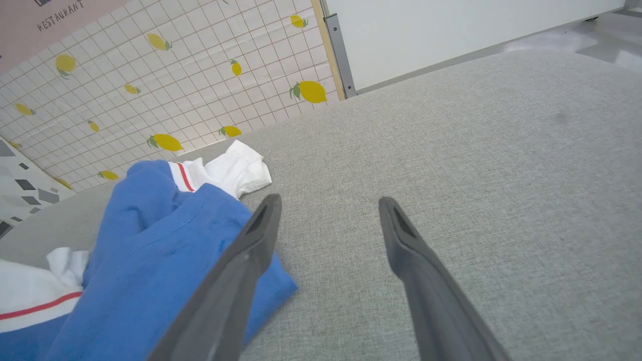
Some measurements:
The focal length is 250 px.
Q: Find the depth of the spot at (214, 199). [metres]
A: Maybe 0.213 m.
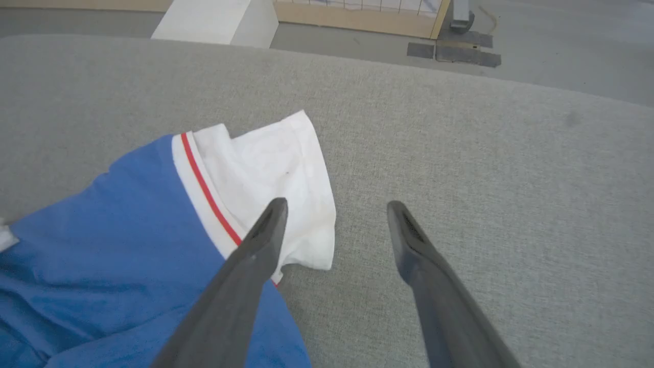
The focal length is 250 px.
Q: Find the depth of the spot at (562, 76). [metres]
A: Maybe 0.646 m.
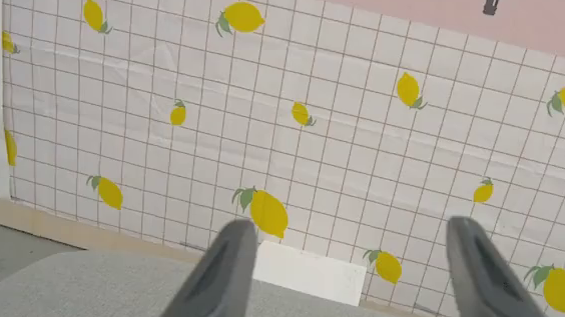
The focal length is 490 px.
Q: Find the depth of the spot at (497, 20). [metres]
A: Maybe 0.778 m.
